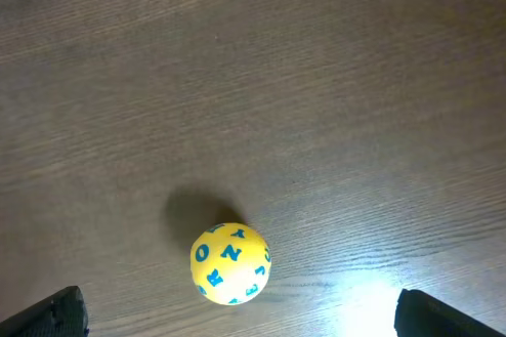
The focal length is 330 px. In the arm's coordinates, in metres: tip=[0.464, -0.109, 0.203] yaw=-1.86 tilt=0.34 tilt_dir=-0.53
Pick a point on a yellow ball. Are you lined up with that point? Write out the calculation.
Yellow ball: at (230, 255)
Going straight down, the gripper lands at: (226, 198)
Gap right in the picture ≈ 0.002 m
Gap up in the picture ≈ -0.034 m
Picture right, in the arm's axes = (cos(yaw), sin(yaw)) = (cos(-1.86), sin(-1.86)) = (-0.285, -0.958)
Picture up, in the arm's axes = (-sin(yaw), cos(yaw)) = (0.958, -0.285)
Move = gap right · picture right + gap up · picture up = 0.002 · (-0.285, -0.958) + (-0.034) · (0.958, -0.285) = (-0.033, 0.008) m
New position = tip + move = (0.464, -0.109) + (-0.033, 0.008) = (0.431, -0.101) m
Distance to move = √((-0.033)² + 0.008²) = 0.034 m
Lined up (within 0.02 m)? 0.034 ≥ 0.02, so no
